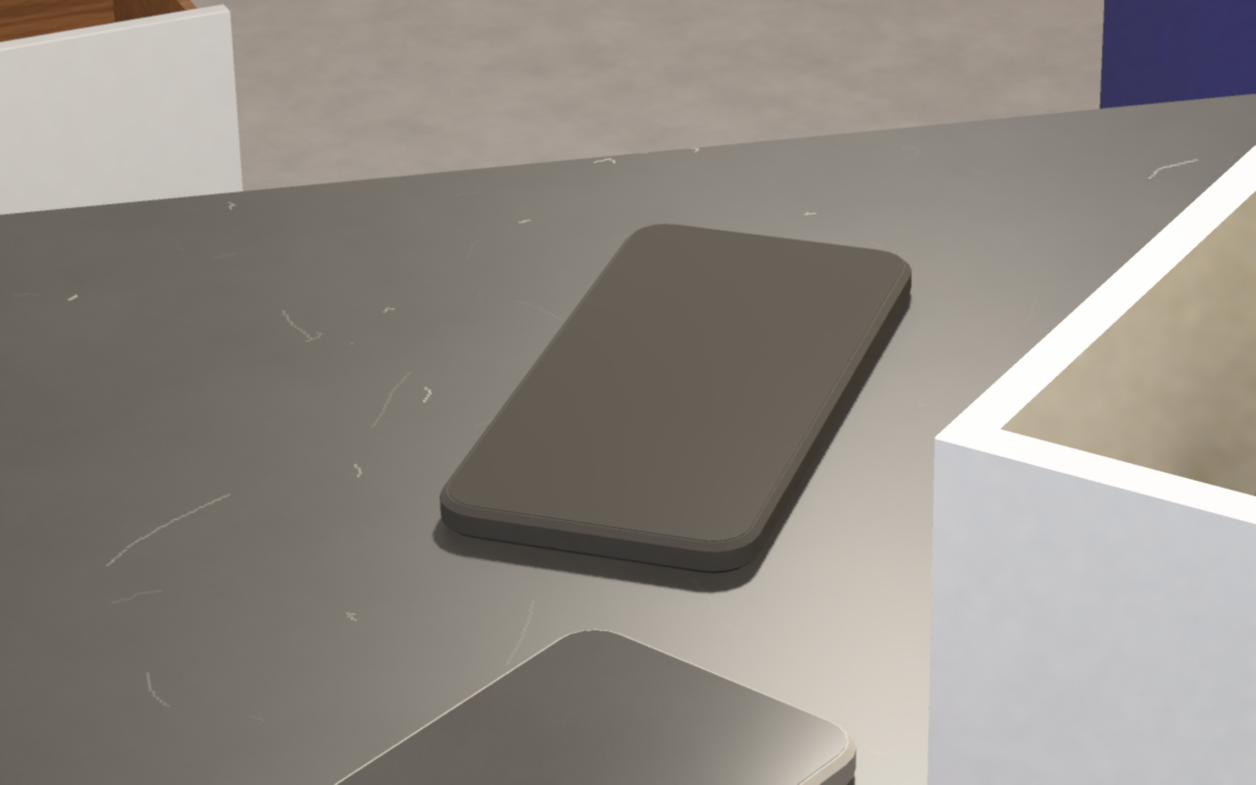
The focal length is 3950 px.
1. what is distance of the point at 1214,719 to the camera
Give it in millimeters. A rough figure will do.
584
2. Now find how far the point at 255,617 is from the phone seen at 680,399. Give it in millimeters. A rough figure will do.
127
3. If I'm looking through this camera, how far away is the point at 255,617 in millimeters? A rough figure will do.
874
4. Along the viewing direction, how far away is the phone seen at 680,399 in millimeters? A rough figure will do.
943
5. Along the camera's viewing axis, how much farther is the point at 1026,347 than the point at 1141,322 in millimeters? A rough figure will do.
349
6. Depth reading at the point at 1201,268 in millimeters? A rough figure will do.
650
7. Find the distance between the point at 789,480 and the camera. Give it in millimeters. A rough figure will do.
911
